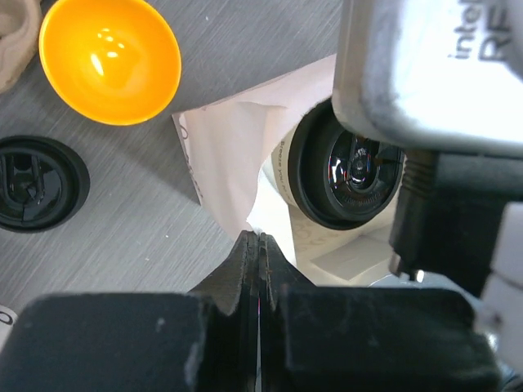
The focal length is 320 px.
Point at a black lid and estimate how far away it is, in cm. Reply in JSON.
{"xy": [44, 175], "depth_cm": 28.1}
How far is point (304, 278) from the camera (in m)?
0.09
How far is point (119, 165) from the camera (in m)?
0.34
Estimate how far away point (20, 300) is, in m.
0.33
